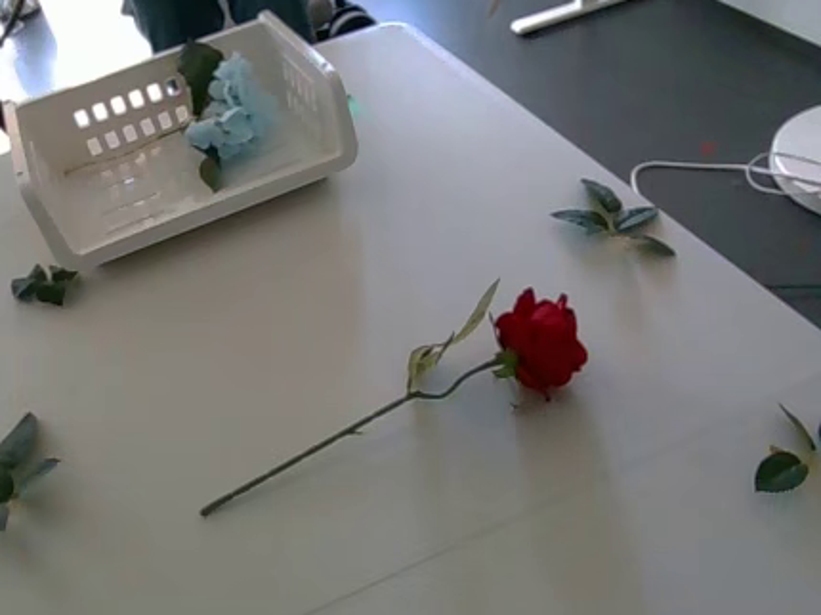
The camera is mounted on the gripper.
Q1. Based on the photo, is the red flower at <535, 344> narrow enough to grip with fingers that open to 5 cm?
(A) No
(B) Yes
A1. (A) No

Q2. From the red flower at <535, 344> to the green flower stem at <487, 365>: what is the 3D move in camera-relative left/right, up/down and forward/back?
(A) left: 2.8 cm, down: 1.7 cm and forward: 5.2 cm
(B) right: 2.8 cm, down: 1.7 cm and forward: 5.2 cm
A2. (A) left: 2.8 cm, down: 1.7 cm and forward: 5.2 cm

